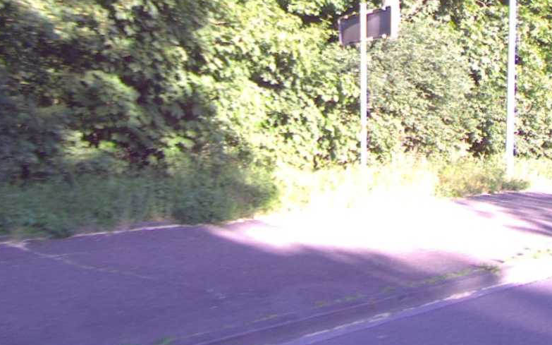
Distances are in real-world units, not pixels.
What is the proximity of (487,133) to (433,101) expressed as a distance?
2673mm

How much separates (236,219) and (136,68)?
2635mm

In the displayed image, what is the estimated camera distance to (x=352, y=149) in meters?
13.5

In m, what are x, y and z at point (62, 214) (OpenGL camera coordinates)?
(-2.50, -0.47, -8.08)

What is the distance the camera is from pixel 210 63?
34.8ft

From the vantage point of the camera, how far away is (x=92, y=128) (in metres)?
10.5

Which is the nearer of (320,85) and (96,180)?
(96,180)

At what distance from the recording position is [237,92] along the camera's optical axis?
11.7 m

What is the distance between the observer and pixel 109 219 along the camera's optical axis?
8.16m

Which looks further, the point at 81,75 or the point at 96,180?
the point at 81,75

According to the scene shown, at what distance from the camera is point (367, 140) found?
13.9 meters

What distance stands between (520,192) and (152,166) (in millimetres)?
7194

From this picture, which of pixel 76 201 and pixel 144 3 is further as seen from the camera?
pixel 144 3

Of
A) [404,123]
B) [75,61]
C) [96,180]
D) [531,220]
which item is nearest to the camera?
[96,180]

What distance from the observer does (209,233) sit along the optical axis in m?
8.20

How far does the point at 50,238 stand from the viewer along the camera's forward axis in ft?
24.1

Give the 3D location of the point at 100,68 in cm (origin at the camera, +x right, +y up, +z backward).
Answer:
(-244, 138, -953)

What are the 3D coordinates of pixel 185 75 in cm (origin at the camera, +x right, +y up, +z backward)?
(-141, 145, -1073)

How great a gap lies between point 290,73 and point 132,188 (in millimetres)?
4668

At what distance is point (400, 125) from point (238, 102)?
13.8ft

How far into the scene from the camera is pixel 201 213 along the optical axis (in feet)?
29.3

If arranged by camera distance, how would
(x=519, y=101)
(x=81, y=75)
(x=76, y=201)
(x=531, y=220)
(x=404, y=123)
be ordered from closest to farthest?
(x=76, y=201)
(x=81, y=75)
(x=531, y=220)
(x=404, y=123)
(x=519, y=101)

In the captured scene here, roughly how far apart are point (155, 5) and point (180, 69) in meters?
1.05
